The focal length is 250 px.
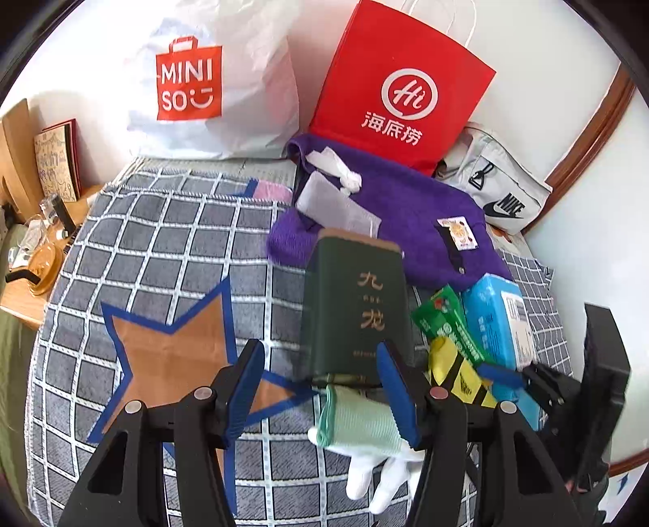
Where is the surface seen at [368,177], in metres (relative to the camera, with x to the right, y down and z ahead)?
(0.074, -0.162, 0.361)

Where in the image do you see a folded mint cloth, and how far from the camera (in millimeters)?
[356,422], 146 millimeters

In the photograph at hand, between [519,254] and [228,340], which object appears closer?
[228,340]

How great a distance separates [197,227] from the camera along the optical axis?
23.4 cm

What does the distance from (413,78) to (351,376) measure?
14.33 inches

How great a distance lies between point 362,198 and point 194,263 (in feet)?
0.765

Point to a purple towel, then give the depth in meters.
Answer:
(426, 219), 0.360 meters

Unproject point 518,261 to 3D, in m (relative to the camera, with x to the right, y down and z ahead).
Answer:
(0.447, -0.045, 0.430)

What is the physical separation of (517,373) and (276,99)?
1.284 feet

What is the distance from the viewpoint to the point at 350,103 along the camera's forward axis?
28.4 centimetres

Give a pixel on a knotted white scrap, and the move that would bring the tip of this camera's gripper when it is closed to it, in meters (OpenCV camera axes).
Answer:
[339,170], offset (0.027, -0.191, 0.196)

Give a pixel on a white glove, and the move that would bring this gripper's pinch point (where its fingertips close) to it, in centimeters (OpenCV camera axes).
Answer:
[390,484], offset (5.4, 12.2, 0.9)

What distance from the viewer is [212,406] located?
0.226ft

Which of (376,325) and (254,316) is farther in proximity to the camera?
(254,316)

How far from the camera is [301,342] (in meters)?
0.199

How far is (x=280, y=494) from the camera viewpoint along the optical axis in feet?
0.447

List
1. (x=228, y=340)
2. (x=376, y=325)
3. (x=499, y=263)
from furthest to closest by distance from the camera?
(x=499, y=263) > (x=228, y=340) > (x=376, y=325)

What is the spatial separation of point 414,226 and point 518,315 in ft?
0.636

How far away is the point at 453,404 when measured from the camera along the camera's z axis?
6.6 centimetres

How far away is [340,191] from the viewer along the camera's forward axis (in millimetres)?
322

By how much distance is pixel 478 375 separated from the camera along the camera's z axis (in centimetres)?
20.4

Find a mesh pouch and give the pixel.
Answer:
(339, 206)
